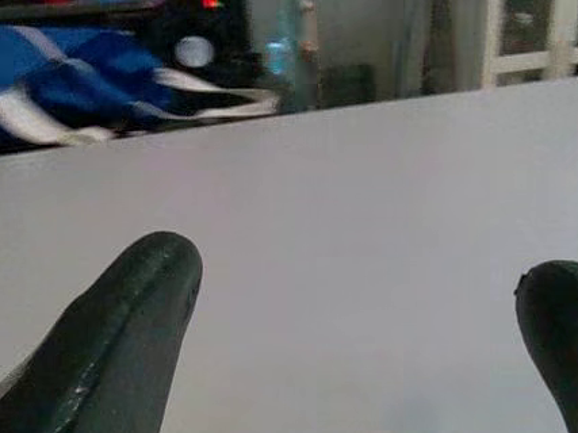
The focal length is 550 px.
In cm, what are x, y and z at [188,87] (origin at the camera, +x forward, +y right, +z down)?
(82.9, -14.5, -18.9)

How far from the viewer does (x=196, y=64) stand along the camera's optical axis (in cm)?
93.5

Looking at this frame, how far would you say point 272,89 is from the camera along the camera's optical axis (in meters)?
0.970

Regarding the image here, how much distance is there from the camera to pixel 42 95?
2.412ft

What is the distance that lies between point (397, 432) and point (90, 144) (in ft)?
1.722

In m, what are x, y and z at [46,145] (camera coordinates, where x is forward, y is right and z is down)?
(0.685, -0.289, -0.085)

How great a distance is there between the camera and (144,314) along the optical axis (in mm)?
78

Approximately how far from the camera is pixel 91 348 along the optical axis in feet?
0.221

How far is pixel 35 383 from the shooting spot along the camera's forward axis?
63 mm

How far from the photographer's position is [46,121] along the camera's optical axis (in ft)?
2.339

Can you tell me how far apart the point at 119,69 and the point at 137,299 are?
0.797 meters

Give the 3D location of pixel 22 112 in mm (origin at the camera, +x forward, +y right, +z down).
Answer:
(702, -325, -126)

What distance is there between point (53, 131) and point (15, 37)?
0.134m

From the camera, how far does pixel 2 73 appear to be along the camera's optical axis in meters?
0.698

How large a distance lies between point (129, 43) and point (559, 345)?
824mm

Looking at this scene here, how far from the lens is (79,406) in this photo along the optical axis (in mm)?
61
